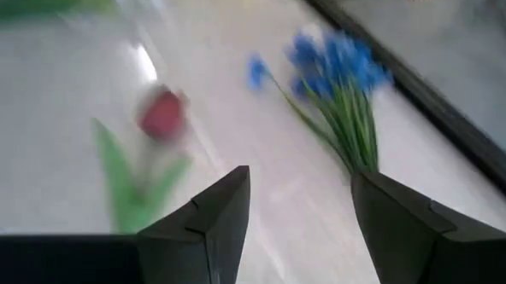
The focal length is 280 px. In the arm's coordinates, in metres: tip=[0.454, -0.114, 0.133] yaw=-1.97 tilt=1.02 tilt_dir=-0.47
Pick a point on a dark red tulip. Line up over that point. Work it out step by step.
Dark red tulip: pixel (163, 114)
Spot straight below the gripper: (266, 259)
Gap right in the image ~ -0.094 m
Gap up in the image ~ 0.105 m
Image right, in the arm's axes = (cos(yaw), sin(yaw)) = (cos(-1.97), sin(-1.97)) = (-0.389, -0.921)
Image up, in the arm's axes = (-sin(yaw), cos(yaw)) = (0.921, -0.389)
Move = gap right * image right + gap up * image up = -0.094 * (-0.389, -0.921) + 0.105 * (0.921, -0.389) = (0.133, 0.046) m
New position = tip + move = (0.454, -0.114) + (0.133, 0.046) = (0.587, -0.068) m
Distance to move = sqrt(0.133**2 + 0.046**2) = 0.141 m
Lined up already (within 0.02 m)? 0.141 >= 0.02, so no
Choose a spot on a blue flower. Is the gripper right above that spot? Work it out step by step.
Blue flower: pixel (332, 75)
Spot straight below the gripper: (266, 259)
Gap right in the image ~ 0.063 m
Gap up in the image ~ 0.173 m
Image right, in the arm's axes = (cos(yaw), sin(yaw)) = (cos(-1.97), sin(-1.97)) = (-0.389, -0.921)
Image up, in the arm's axes = (-sin(yaw), cos(yaw)) = (0.921, -0.389)
Move = gap right * image right + gap up * image up = 0.063 * (-0.389, -0.921) + 0.173 * (0.921, -0.389) = (0.135, -0.125) m
New position = tip + move = (0.454, -0.114) + (0.135, -0.125) = (0.589, -0.239) m
Distance to move = sqrt(0.135**2 + (-0.125)**2) = 0.184 m
Lined up (within 0.02 m)? 0.184 >= 0.02, so no
